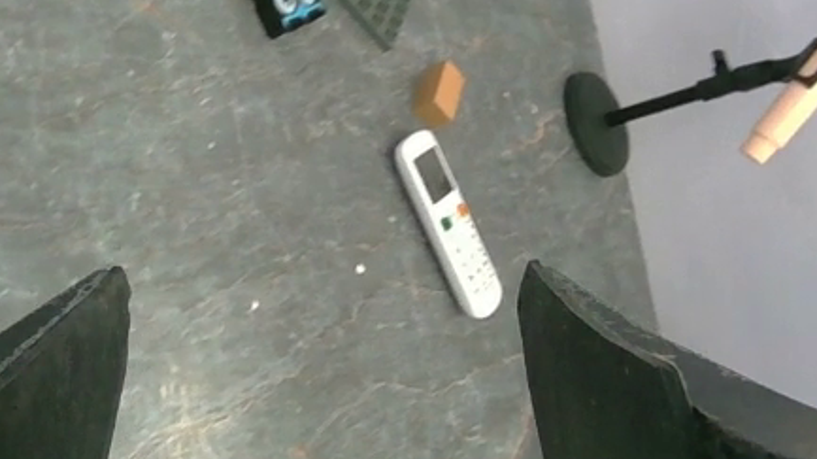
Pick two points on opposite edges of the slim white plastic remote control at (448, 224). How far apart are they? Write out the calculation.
True size ≈ 14.8 cm
Opposite edges: (409, 136), (489, 315)
Size in pixels = √((489 − 409)² + (315 − 136)²) = 196 px
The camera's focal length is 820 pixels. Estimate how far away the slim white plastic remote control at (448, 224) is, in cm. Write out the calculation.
Depth = focal length × true size ÷ size in pixels = 820 × 14.8 ÷ 196 = 61.9 cm
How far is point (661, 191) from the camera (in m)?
0.936
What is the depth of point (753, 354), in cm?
84.8
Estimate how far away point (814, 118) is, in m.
0.836
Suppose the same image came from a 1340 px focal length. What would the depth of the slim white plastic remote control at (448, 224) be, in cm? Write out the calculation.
Depth = focal length × true size ÷ size in pixels = 1340 × 14.8 ÷ 196 = 101.2 cm
